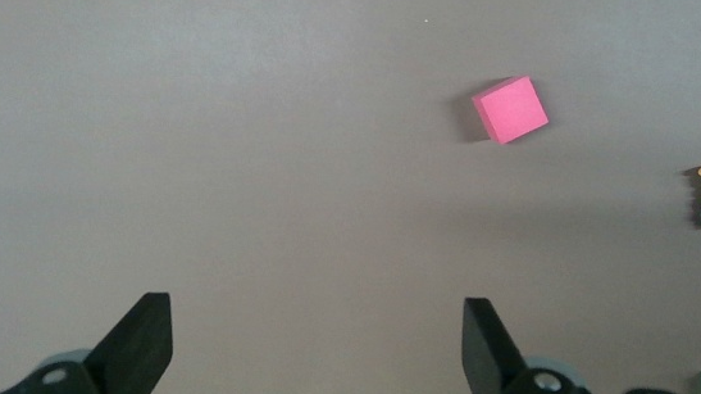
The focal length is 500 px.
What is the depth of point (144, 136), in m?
0.670
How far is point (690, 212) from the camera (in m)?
0.617
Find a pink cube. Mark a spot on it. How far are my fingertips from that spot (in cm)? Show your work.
Where the fingertips would meet: at (317, 325), depth ≈ 16.4 cm
Pink cube: at (511, 109), depth ≈ 56.3 cm
Ahead = object depth - fingertip depth = 56.3 - 16.4 = 39.9 cm
Right of the fingertips ≈ 19.6 cm
Down from the fingertips ≈ -9.4 cm
Total distance = √(ahead² + right² + down²) = √(39.9² + 19.6² + (-9.4)²) = 45.4 cm
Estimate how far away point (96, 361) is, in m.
0.114
